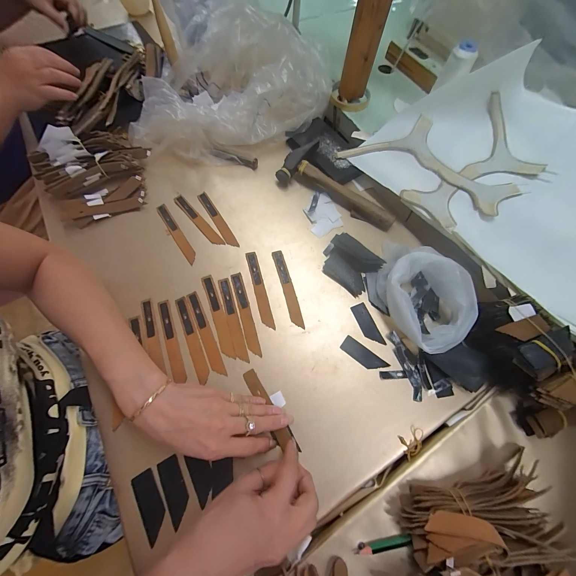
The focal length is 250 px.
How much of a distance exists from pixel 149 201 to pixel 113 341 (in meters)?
0.262

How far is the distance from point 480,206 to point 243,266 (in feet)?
1.222

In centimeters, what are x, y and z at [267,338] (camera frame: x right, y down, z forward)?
(-2.8, 7.0, 34.1)

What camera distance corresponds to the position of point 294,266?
0.387 metres

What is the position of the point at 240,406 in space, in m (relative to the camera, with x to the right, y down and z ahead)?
(-0.055, 0.136, 0.282)

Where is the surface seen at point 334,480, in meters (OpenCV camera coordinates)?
(0.054, 0.222, 0.283)

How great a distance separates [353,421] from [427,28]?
75.0 centimetres

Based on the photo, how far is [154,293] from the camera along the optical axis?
1.184 feet

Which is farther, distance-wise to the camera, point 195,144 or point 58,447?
point 195,144

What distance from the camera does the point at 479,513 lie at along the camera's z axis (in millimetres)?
242

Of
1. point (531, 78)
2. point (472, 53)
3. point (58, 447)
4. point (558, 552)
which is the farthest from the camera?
point (531, 78)

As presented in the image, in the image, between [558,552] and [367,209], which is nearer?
[558,552]

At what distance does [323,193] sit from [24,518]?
1.823 feet

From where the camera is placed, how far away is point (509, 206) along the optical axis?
37.0cm

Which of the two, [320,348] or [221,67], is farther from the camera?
[221,67]

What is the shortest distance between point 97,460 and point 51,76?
579mm

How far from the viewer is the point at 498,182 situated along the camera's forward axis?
0.392m

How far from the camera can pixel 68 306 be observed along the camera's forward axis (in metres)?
0.268

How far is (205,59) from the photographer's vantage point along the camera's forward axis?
458 millimetres

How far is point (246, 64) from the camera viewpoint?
0.449 meters

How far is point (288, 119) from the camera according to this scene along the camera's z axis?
47.1 centimetres

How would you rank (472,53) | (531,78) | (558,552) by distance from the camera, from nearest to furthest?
(558,552) → (472,53) → (531,78)

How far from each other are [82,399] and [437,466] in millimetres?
450
